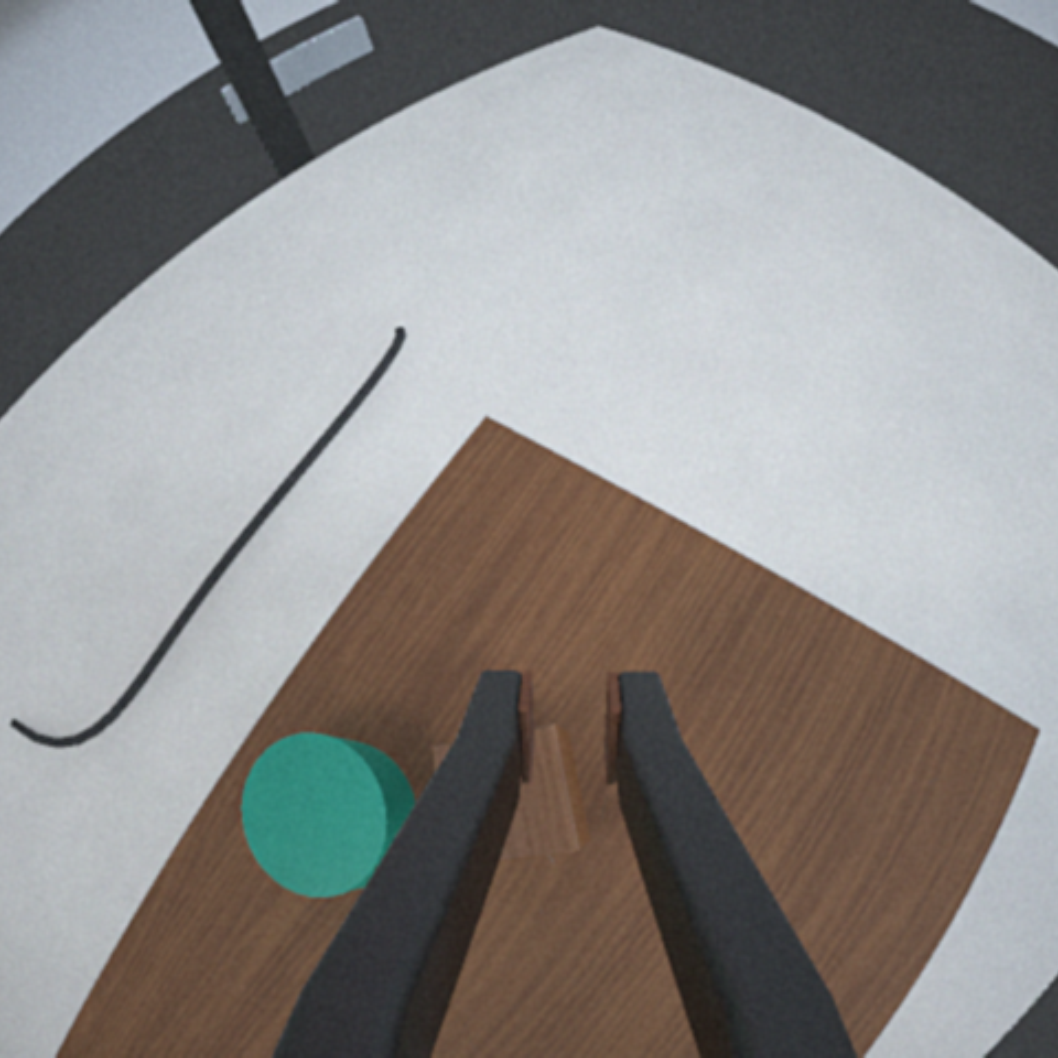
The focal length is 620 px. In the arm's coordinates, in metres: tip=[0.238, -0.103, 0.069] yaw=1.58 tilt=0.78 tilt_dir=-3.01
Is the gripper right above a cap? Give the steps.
Cap: at (322, 812)
Going straight down, the gripper lands at: (596, 736)
Offset right in the picture ~ -0.090 m
Offset up in the picture ~ -0.033 m
Picture right, in the arm's axes = (cos(yaw), sin(yaw)) = (cos(1.58), sin(1.58)) = (-0.009, 1.000)
Picture up, in the arm's axes = (-sin(yaw), cos(yaw)) = (-1.000, -0.009)
Move = offset right * picture right + offset up * picture up = -0.090 * (-0.009, 1.000) + (-0.033) * (-1.000, -0.009) = (0.034, -0.090) m
Goal = tip + move = (0.238, -0.103) + (0.034, -0.090) = (0.272, -0.193) m
Distance to move = sqrt(0.034**2 + (-0.090)**2) = 0.096 m
Lined up (within 0.02 m)? 0.096 >= 0.02, so no
